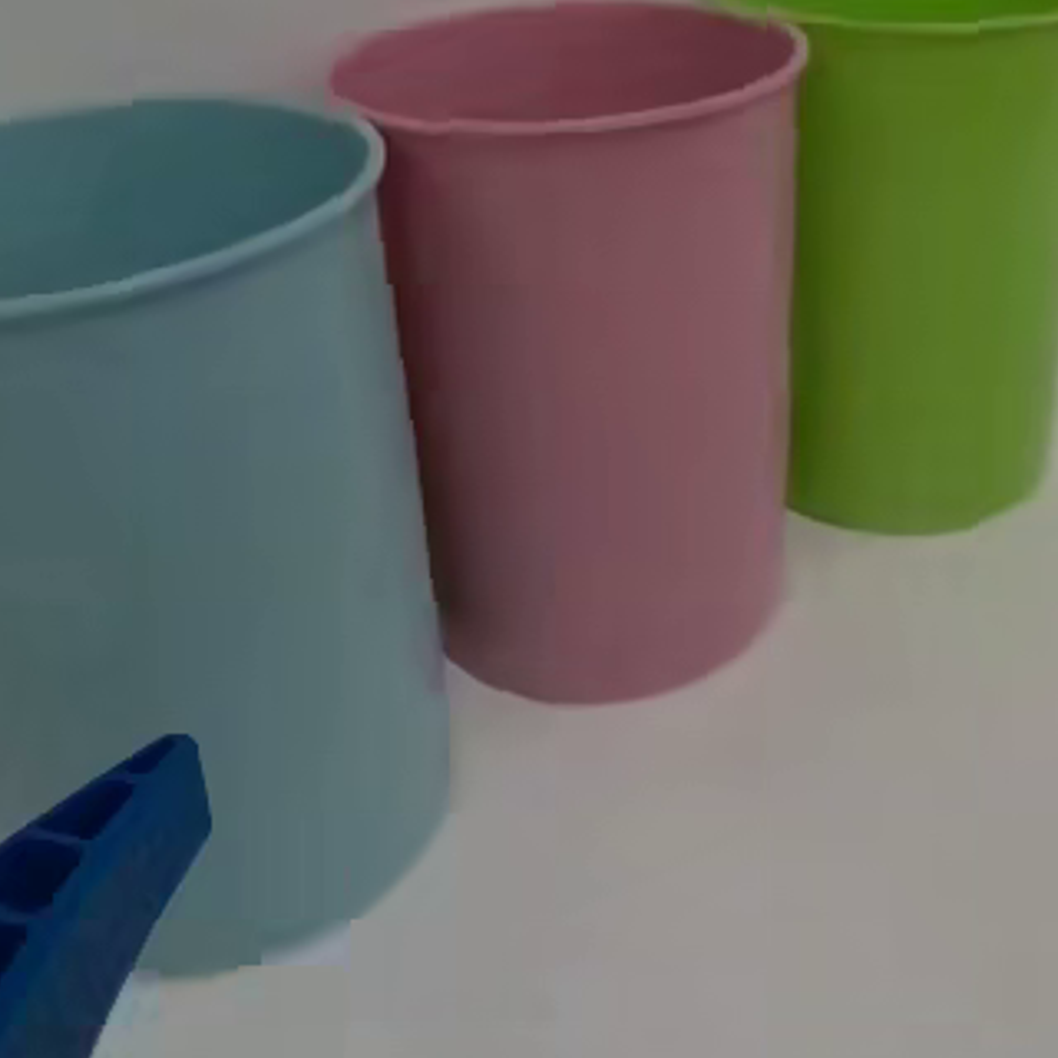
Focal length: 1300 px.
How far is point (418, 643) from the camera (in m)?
0.40
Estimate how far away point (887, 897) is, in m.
0.40
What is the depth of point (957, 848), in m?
0.42
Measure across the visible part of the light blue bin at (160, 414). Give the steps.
Physical size ≈ 26.6 cm
Edge pixels: (183, 100), (183, 970)
Size in pixels = 970 − 100 = 870 px
